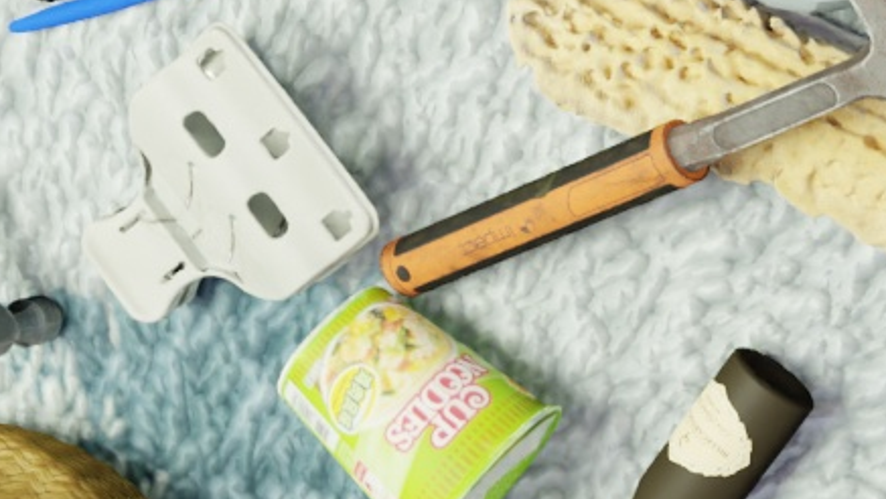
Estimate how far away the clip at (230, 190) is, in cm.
90.6
